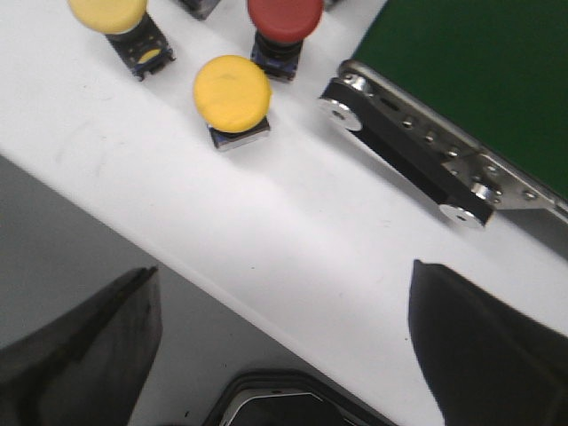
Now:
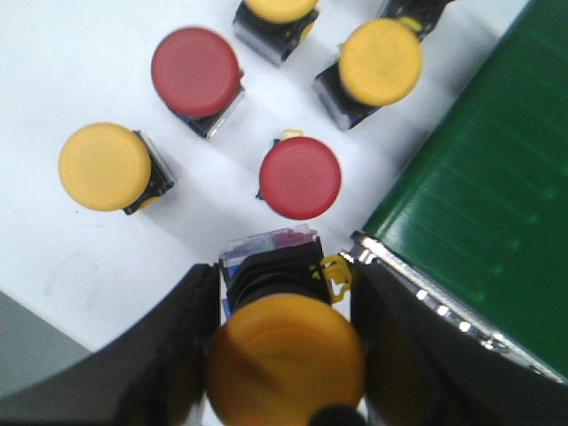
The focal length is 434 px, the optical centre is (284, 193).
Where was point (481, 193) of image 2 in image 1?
[456, 18]
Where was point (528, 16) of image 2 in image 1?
out of view
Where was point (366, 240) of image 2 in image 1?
[355, 63]
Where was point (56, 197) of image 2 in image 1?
[66, 72]
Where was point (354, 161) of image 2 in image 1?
[343, 38]
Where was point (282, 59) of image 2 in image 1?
out of view
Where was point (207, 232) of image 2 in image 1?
hidden
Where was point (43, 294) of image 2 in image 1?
[53, 161]
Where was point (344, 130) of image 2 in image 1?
[333, 9]
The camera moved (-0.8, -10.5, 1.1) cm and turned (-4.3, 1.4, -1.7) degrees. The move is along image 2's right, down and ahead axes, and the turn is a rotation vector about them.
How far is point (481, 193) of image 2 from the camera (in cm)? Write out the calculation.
Match in image 1: (456, 18)
Lens distortion: small
Without the rotation = (456, 18) rotated by (4.3, -1.4, 1.7) degrees = (455, -14)
Shift in y = -14 - 193 = -207 px
Pixels from centre = -14 - 193 = -207 px
Depth = (focal length × move down - pixels from centre × move ahead) / shift = (434 × (-10.5) - (-207) × 1.1) / (-207) = (-4557 - (-227.7)) / (-207) = -4329.3 / (-207) = 20.9 cm
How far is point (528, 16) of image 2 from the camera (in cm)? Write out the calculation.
Match in image 1: out of view, so can't triangulate
Depth ≈ 21.5 cm
